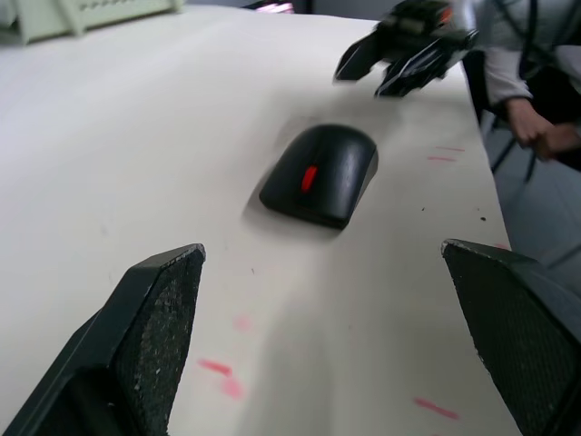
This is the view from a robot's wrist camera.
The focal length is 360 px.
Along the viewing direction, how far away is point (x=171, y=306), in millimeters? approximately 76 mm
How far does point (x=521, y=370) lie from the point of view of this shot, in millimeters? approximately 69 mm
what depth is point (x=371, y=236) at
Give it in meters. approximately 0.209 m
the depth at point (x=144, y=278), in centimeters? approximately 7.1 cm
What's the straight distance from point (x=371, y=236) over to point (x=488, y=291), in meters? approximately 0.129 m
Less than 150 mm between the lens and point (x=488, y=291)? yes
